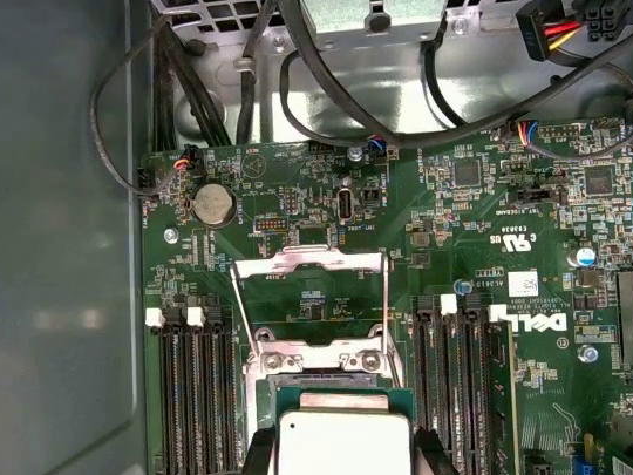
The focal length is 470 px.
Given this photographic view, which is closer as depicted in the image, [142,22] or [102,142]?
[102,142]

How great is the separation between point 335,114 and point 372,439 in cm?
16.5

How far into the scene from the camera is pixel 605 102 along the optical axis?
0.778 ft

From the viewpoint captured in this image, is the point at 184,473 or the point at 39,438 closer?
the point at 39,438

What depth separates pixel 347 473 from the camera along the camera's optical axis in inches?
5.58

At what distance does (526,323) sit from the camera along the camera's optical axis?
217 mm

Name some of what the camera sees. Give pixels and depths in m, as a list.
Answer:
- green circuit board (469,225): 0.223 m
- coin battery (211,204): 0.228 m
- cpu cover (311,306): 0.225 m

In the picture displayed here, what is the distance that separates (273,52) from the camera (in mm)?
251

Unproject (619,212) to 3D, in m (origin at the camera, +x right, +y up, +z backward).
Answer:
(0.138, 0.011, -0.218)

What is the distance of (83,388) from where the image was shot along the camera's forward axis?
0.590 feet

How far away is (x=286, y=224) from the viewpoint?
23.0 cm

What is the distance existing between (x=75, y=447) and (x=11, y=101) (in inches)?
5.06

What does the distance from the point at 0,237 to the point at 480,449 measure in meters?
0.21

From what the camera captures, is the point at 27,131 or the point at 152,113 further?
the point at 152,113

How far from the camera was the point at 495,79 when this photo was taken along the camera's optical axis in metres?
0.24

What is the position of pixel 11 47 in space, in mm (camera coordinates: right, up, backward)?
(-101, 63, -150)

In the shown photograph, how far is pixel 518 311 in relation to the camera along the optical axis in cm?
21.8

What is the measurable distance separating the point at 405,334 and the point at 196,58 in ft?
0.61
